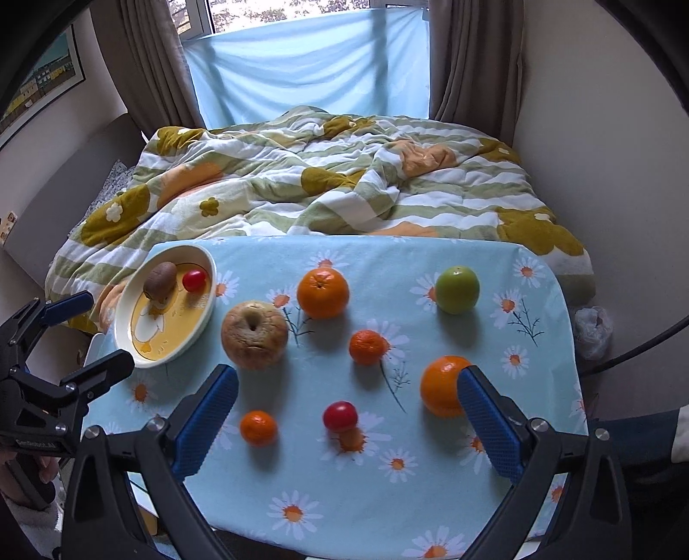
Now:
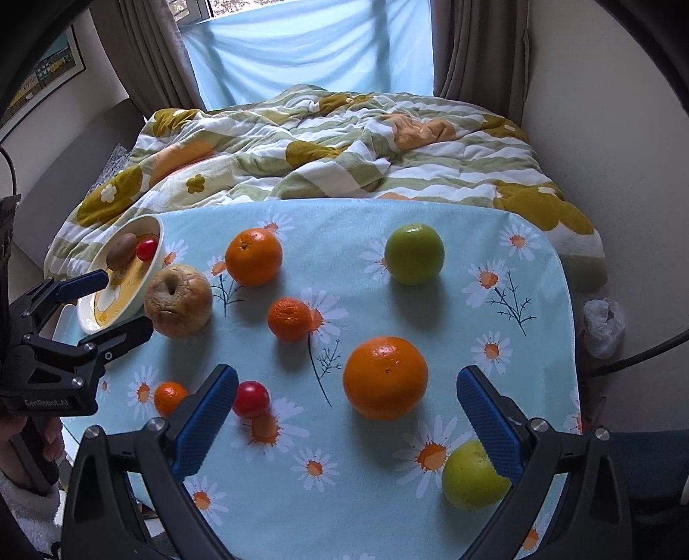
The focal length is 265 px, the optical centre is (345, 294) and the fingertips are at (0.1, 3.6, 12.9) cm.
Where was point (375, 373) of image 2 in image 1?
[446, 385]
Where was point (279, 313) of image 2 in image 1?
[363, 344]
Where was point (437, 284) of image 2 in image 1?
[473, 312]
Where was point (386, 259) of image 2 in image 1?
[436, 295]
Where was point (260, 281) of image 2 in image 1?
[330, 314]
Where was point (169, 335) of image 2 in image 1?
[252, 368]
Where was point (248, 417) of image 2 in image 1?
[339, 432]
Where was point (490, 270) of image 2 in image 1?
[508, 297]
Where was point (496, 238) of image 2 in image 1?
[510, 271]
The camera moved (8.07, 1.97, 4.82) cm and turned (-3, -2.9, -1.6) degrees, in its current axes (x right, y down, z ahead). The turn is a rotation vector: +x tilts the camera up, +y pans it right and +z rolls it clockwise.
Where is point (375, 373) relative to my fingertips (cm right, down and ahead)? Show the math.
In image 1: (446, 385)
Lens distortion: too large to triangulate
Depth ≈ 15.9 cm
Right of the camera ≈ 1.9 cm
Down from the camera ≈ 4.9 cm
From the fingertips = (right, down, depth) − fingertips = (1.9, 4.9, 15.9) − (0.1, 3.6, 12.9) = (1.8, 1.3, 3.0) cm
Is that point where the fingertips would close? no
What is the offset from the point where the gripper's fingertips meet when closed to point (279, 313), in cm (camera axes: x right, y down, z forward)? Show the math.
In image 1: (363, 344)
Lens distortion: small
Without the rotation = (363, 344) rotated by (3, 2.9, 1.6) degrees = (375, 331)
Parallax in x = 375 − 279 = 96 px
Pixels from centre = 375 − 345 = 30 px
Depth = (focal length × move right − pixels from centre × move ahead) ÷ parallax = (265 × 8.07 − 30 × 4.82) ÷ 96 = (2138.55 − 144.6) ÷ 96 = 1993.95 ÷ 96 = 20.8 cm
Right of the camera = (x − centre x) × depth ÷ focal length = (279 − 345) × 20.8 ÷ 265 = -5.2 cm
Down from the camera = (y − centre y) × depth ÷ focal length = (313 − 294) × 20.8 ÷ 265 = 1.5 cm
From the fingertips = (right, down, depth) − fingertips = (-5.2, 1.5, 20.8) − (0.1, 3.6, 12.9) = (-5.3, -2.1, 7.9) cm
Is that point where the fingertips would close? no
